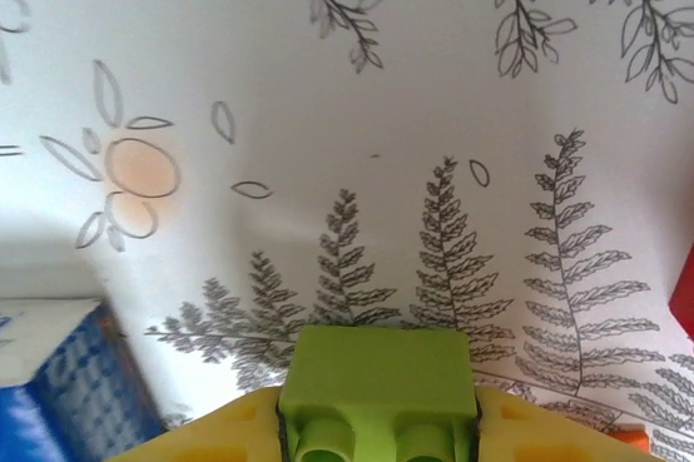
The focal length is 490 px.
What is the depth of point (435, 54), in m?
0.072
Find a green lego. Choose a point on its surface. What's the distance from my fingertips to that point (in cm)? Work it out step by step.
Where the fingertips would meet: pixel (378, 417), depth ≈ 9.4 cm
Green lego: pixel (377, 403), depth ≈ 7.9 cm
Ahead = object depth - fingertip depth = 7.9 - 9.4 = -1.5 cm
Right of the fingertips ≈ 0.0 cm
Down from the fingertips ≈ -0.8 cm
Total distance = √(ahead² + right² + down²) = √((-1.5)² + 0.0² + (-0.8)²) = 1.7 cm
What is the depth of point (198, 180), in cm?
8.5
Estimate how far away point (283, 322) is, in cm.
9.8
